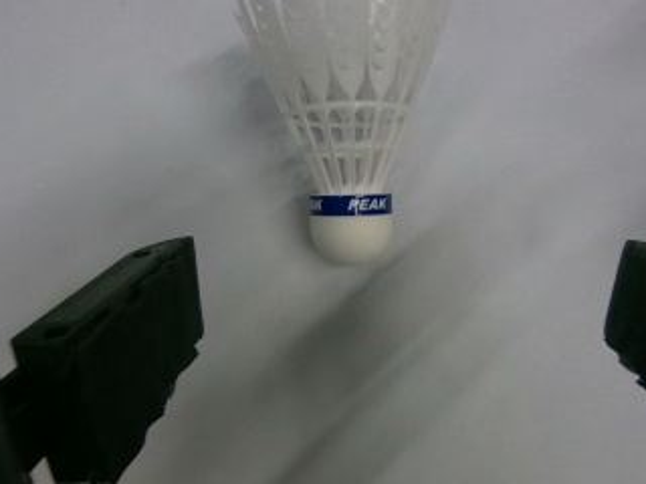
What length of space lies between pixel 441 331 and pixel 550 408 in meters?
0.048

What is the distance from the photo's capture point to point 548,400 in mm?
148

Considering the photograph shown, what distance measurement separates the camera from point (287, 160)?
154 millimetres

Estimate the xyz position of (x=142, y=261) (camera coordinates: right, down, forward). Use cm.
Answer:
(-3.2, 0.3, 8.2)

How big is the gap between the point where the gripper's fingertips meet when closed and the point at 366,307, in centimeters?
4.0

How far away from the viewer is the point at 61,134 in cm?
15.1

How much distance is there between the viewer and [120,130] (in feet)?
0.500

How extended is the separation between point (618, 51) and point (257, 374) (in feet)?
0.619

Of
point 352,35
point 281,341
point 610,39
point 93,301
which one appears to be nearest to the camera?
point 93,301

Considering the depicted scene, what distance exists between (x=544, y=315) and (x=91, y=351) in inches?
5.63

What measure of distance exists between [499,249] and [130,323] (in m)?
0.126

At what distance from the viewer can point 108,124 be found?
152 mm

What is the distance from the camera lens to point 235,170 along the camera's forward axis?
153 millimetres

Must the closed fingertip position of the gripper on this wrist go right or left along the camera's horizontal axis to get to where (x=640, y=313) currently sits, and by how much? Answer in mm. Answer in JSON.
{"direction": "right", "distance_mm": 39}

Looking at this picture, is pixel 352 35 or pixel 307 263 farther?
pixel 307 263

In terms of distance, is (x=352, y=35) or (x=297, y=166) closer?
(x=352, y=35)

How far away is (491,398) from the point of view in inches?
5.80

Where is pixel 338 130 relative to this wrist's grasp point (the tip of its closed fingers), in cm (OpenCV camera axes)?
(-1.6, -3.9, 1.1)

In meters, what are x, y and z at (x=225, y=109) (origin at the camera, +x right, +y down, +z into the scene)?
(-0.033, -0.046, 0.155)

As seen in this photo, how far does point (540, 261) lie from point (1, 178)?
0.603 feet

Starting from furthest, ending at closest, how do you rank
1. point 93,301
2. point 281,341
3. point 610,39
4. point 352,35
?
point 610,39, point 281,341, point 352,35, point 93,301

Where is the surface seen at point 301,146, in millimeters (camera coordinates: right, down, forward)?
(-6, -28, 128)

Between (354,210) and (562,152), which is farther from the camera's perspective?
(562,152)

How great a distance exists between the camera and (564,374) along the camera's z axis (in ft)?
0.491

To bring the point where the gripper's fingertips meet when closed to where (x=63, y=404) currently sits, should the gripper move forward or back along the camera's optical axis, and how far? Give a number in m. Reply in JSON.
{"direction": "back", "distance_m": 0.050}

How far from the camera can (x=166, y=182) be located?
0.495 feet

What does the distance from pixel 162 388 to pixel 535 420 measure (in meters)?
0.128
